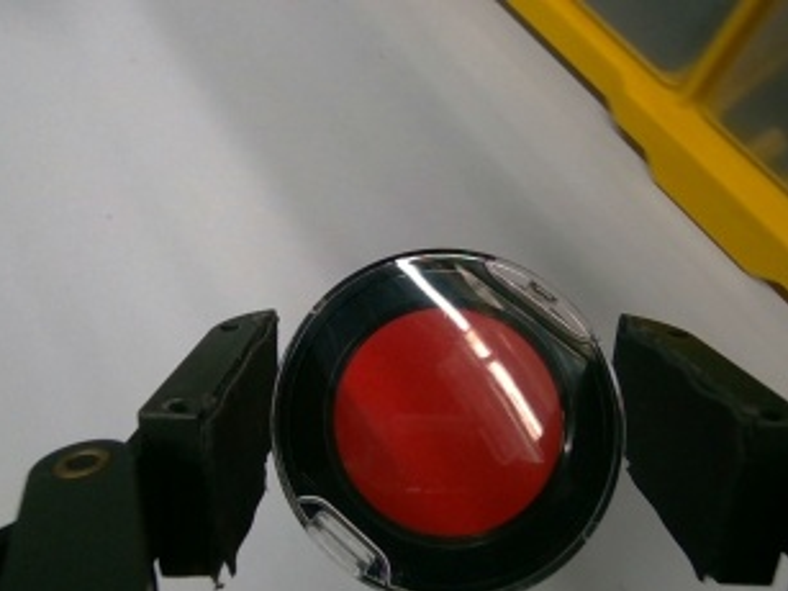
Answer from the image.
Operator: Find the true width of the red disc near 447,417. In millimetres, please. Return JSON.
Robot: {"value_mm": 33}
